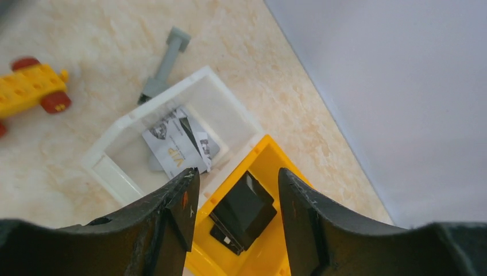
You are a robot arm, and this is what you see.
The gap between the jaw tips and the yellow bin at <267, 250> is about 8.4 inches.
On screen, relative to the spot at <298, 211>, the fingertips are higher.
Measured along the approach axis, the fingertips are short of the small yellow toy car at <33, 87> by 4.9 inches.
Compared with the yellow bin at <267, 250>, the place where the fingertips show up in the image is higher.
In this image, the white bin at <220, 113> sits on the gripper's left.
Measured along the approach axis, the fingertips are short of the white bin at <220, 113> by 6.7 inches.
